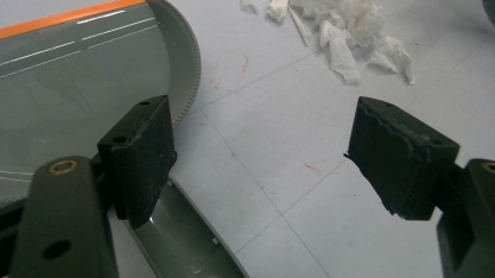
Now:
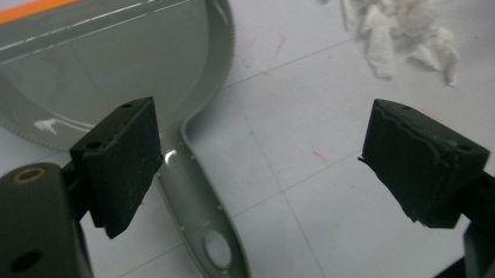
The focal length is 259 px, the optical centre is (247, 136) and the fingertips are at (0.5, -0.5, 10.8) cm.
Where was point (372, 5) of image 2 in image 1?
[324, 20]
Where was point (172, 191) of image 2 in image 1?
[150, 238]
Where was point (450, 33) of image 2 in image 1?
[396, 40]
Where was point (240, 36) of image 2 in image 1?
[203, 59]
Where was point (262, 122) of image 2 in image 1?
[243, 142]
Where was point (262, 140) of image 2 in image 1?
[247, 161]
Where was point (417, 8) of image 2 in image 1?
[364, 20]
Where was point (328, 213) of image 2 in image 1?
[338, 230]
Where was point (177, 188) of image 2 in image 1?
[156, 230]
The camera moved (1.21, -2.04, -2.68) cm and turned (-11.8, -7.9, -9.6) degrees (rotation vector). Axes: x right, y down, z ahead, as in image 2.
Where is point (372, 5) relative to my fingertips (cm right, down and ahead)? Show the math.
Same point in image 1: (324, 20)
Lens distortion: small
With the camera's turn undone = (324, 20) rotated by (11.8, 7.9, 9.6) degrees = (405, -40)
Parallax in y = -40 - 5 = -45 px
Pixels from centre = -40 - 136 = -176 px
Depth = (focal length * move down - pixels from centre * move ahead) / parallax = (259 * (-2.04) - (-176) * (-2.68)) / (-45) = (-528.36 - 471.68) / (-45) = -1000.04 / (-45) = 22.2 cm
Right of the camera ≈ 10.9 cm
Down from the camera ≈ -11.4 cm
Offset = (right, down, depth) - fingertips = (10.9, -11.4, 22.2) - (0.5, -0.5, 10.8) = (10.4, -10.9, 11.4) cm
Between the fingers? no
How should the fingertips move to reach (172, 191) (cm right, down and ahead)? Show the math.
Same point in image 1: (150, 238)
Lens distortion: small
With the camera's turn undone = (150, 238) rotated by (11.8, 7.9, 9.6) degrees = (183, 165)
Parallax in y = 165 - 191 = -26 px
Pixels from centre = 165 - 136 = 29 px
Depth = (focal length * move down - pixels from centre * move ahead) / parallax = (259 * (-2.04) - 29 * (-2.68)) / (-26) = (-528.36 - (-77.72)) / (-26) = -450.64 / (-26) = 17.3 cm
Right of the camera = (x - centre x) * depth / focal length = (172 - 247) * 17.3 / 259 = -5.0 cm
Down from the camera = (y - centre y) * depth / focal length = (191 - 136) * 17.3 / 259 = 3.7 cm
Offset = (right, down, depth) - fingertips = (-5.0, 3.7, 17.3) - (0.5, -0.5, 10.8) = (-5.5, 4.2, 6.5) cm
Between the fingers? no
